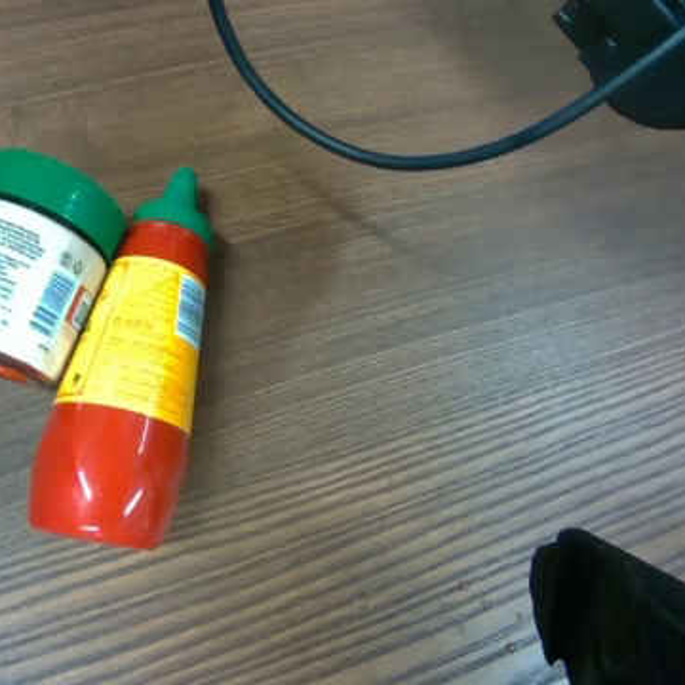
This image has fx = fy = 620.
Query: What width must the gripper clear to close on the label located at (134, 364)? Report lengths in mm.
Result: Probably around 48 mm.
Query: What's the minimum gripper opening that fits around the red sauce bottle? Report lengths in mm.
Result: My estimate is 50 mm.
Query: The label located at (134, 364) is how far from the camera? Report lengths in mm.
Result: I'd say 248 mm.
